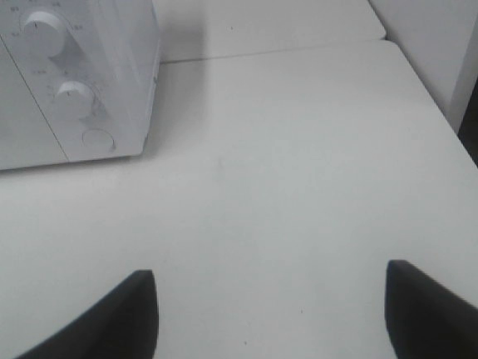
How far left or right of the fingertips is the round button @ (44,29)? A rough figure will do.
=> Left by 20 centimeters
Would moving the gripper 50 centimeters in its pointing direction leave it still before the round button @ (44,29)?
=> No
